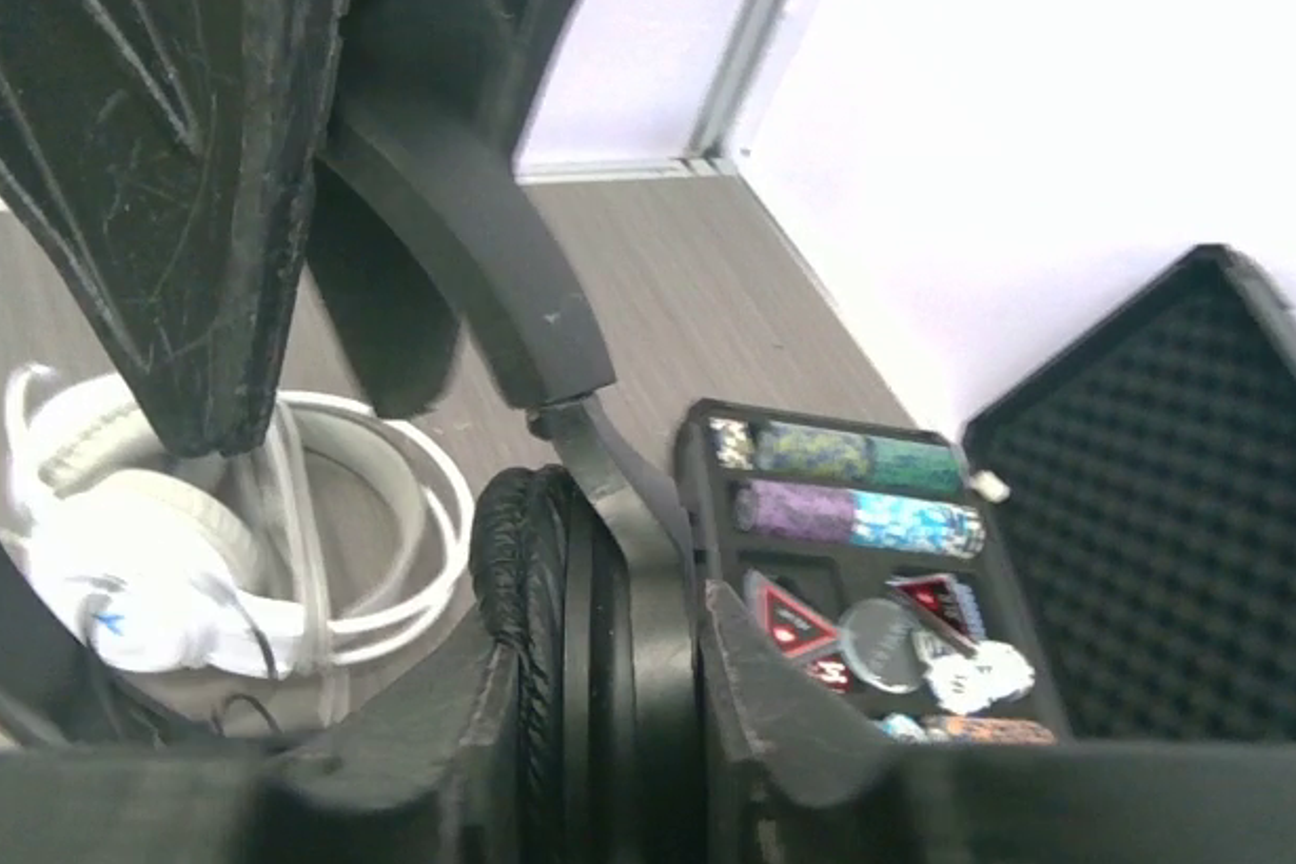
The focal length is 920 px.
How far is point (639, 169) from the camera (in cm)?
87.8
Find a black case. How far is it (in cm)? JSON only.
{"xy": [1233, 593], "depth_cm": 49.6}
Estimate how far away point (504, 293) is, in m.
0.111
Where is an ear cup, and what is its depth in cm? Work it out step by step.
Location: (135, 487)
Edges: (110, 475), (263, 564)
Size in pixels = √((263 - 110)² + (564 - 475)²) = 177 px
Actual size ≈ 7.9 cm
Depth = focal length × actual size / size in pixels = 920 × 7.9 / 177 = 41.1 cm
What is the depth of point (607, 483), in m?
0.117
